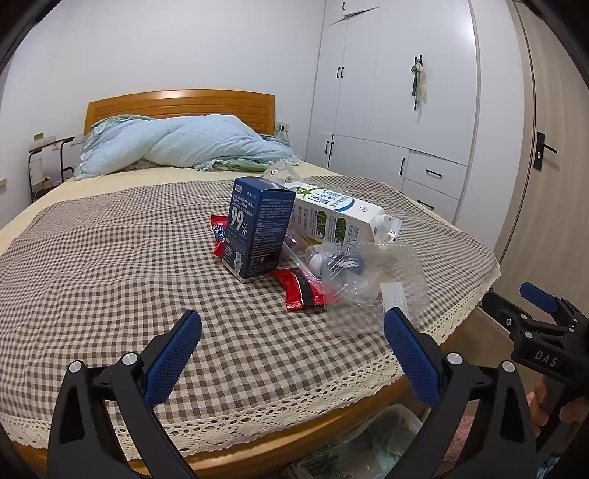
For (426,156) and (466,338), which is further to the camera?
(426,156)

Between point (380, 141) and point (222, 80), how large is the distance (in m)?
1.47

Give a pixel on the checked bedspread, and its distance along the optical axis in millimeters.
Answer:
(110, 265), 298 millimeters

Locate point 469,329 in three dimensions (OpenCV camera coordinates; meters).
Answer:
(0.923, 0.416, 0.862)

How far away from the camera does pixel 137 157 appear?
1122 mm

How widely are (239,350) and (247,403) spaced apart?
0.06 metres

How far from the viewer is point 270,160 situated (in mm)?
1219

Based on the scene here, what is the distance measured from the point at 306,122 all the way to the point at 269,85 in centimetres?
56.6

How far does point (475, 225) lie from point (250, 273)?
4.211ft

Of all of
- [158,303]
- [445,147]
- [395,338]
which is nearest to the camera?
[395,338]

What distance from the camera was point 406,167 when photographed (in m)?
1.34

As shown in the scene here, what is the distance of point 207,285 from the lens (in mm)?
306

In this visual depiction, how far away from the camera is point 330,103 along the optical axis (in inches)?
72.75

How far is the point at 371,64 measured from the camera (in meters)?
1.30

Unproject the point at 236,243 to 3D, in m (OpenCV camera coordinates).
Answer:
(-0.079, -0.008, 0.324)

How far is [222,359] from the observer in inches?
8.07

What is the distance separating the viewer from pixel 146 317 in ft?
0.76

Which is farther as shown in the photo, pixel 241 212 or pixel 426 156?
pixel 426 156
